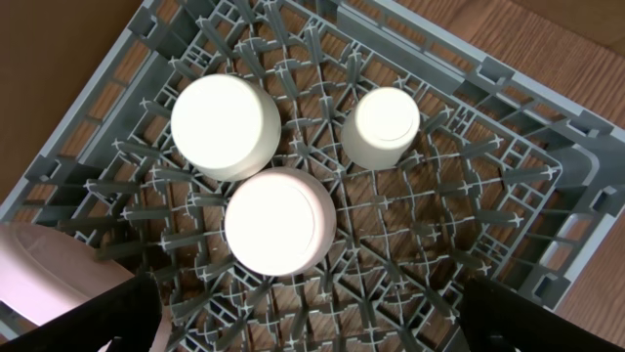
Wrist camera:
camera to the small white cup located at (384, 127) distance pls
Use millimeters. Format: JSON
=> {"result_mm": 278}
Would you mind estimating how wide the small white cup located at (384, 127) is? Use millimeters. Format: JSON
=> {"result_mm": 59}
